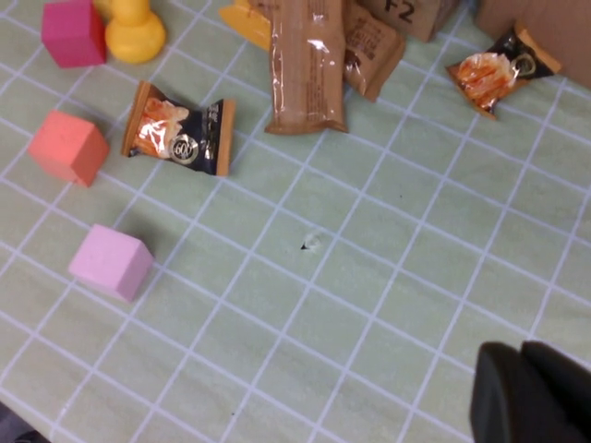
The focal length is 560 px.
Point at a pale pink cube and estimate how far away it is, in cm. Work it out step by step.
Pixel: (111, 261)
Opposite edges: (80, 246), (144, 277)
Size in pixels = √((144 − 80)² + (277 − 246)²) = 71 px
Actual size ≈ 4.7 cm
Depth = focal length × actual size / size in pixels = 560 × 4.7 / 71 = 37.1 cm
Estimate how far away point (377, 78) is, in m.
0.449
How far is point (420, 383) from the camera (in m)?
0.369
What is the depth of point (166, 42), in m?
0.468
